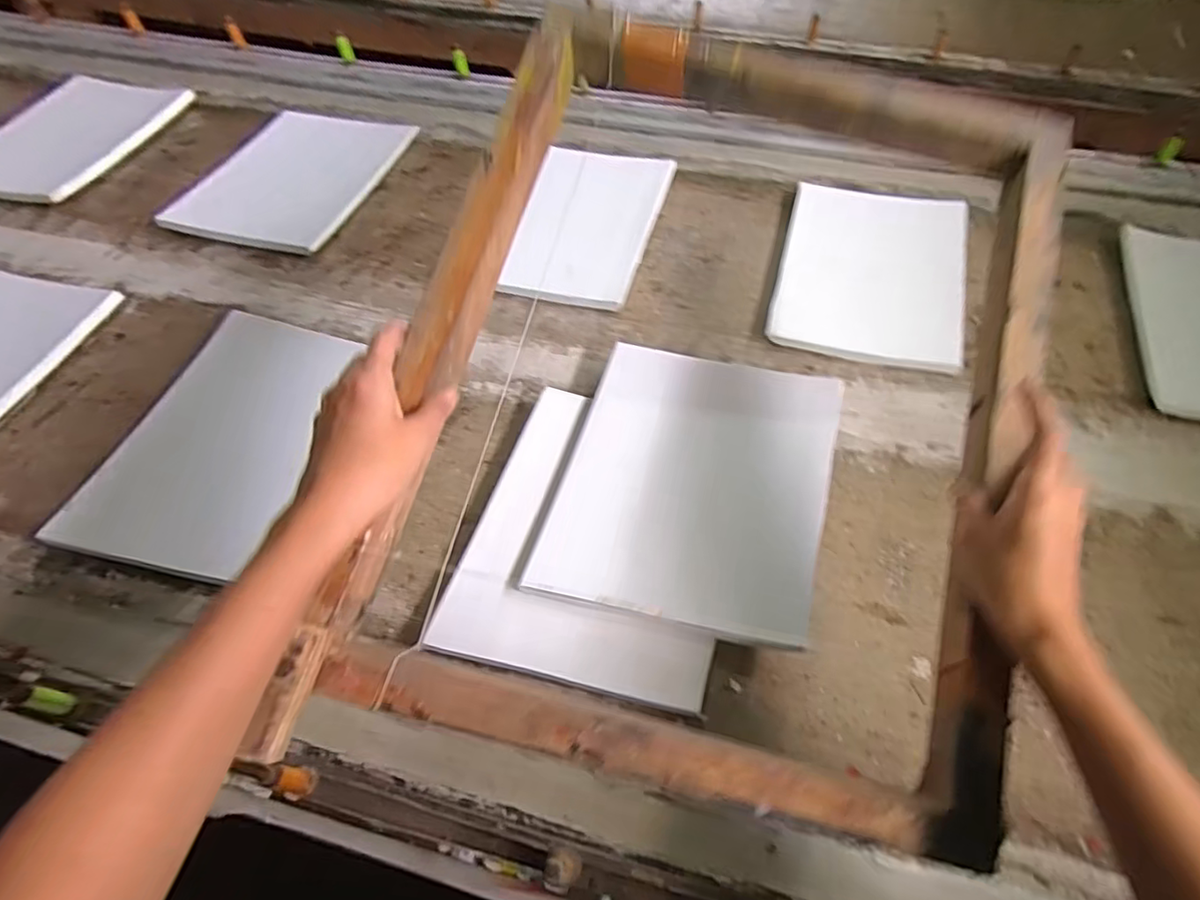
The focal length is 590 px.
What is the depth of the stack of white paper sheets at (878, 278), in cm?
69.0
